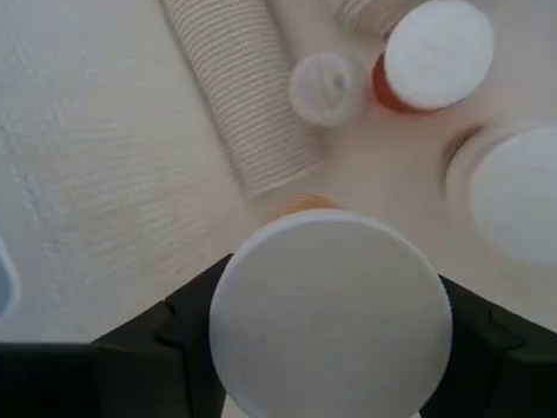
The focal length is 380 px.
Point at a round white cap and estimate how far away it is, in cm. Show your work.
Location: (332, 314)
Opposite edges: (210, 313), (451, 313)
Apparent size = 451 - 210 = 241 px
Real size ≈ 4.6 cm
Distance = focal length * real size / apparent size = 380 * 4.6 / 241 = 7.3 cm
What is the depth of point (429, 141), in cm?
20.8
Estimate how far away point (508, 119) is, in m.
0.193
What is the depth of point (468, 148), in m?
0.201
